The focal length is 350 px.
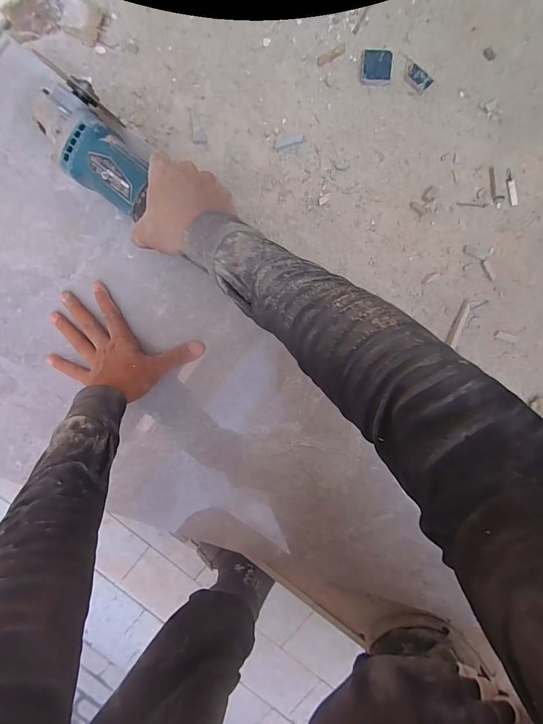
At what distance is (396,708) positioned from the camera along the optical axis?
0.159m

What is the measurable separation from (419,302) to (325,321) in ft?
1.058

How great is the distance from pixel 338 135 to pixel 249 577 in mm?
640

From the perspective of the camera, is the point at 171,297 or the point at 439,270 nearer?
the point at 171,297

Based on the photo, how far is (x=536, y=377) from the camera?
487 millimetres

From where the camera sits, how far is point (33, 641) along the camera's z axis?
19.2 centimetres

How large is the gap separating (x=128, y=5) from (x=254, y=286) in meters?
0.502

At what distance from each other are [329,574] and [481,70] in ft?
2.240

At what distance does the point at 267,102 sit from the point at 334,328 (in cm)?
42.7

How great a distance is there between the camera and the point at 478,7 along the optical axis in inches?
17.60

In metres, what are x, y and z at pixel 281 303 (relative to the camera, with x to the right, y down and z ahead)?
(0.007, -0.041, 0.241)

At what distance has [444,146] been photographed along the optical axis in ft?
1.529

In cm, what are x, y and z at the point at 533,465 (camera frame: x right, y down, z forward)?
(11.3, 4.5, 14.9)

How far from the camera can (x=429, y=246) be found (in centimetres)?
48.5

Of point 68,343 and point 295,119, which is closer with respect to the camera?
point 68,343

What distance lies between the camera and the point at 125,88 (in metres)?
0.480

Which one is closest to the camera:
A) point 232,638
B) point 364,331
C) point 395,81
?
point 364,331

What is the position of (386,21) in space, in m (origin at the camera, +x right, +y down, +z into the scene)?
(0.152, -0.448, 0.455)

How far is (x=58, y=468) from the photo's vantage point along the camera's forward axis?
0.866ft

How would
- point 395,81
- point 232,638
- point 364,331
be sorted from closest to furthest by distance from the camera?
point 364,331 < point 232,638 < point 395,81

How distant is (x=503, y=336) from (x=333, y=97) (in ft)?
1.325

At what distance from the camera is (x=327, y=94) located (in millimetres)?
470
